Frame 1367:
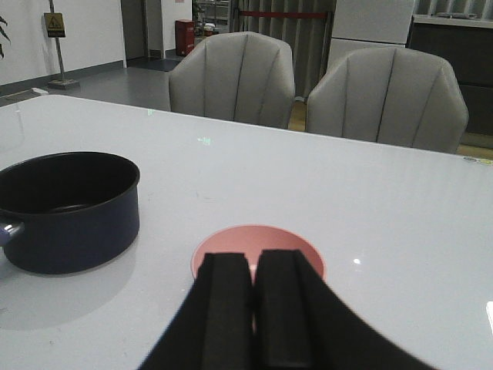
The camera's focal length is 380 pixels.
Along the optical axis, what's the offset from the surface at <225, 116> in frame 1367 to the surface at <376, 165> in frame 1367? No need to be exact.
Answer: -59 centimetres
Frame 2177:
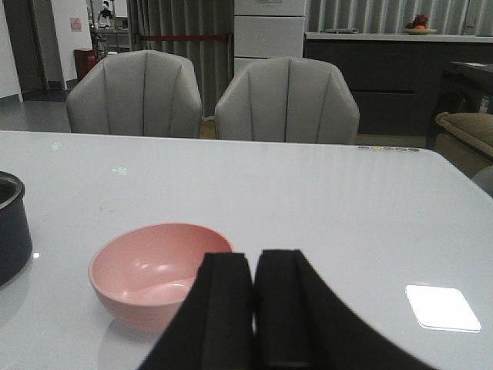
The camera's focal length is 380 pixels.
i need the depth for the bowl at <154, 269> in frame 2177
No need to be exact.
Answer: 40 centimetres
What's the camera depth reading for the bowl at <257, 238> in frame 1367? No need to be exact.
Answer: 43 centimetres
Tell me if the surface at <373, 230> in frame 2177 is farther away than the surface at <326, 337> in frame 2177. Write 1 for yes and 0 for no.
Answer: 1
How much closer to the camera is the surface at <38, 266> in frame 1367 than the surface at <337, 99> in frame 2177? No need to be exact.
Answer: 72 centimetres
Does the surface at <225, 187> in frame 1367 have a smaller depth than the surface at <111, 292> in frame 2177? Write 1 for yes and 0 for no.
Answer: 0
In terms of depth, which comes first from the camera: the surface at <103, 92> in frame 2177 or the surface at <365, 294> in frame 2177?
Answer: the surface at <365, 294> in frame 2177
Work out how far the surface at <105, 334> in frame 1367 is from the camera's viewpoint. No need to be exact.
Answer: 36 centimetres
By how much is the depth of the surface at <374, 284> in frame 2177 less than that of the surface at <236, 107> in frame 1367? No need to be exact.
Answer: 91 centimetres
